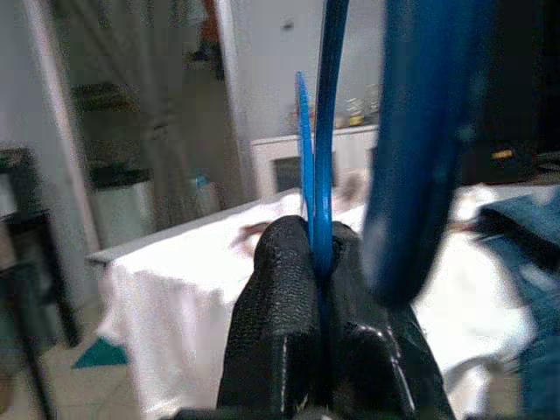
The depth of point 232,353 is 60 mm.
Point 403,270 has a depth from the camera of 61 mm.
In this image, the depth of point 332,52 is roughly 80 mm.
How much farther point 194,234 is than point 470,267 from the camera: 394 mm.
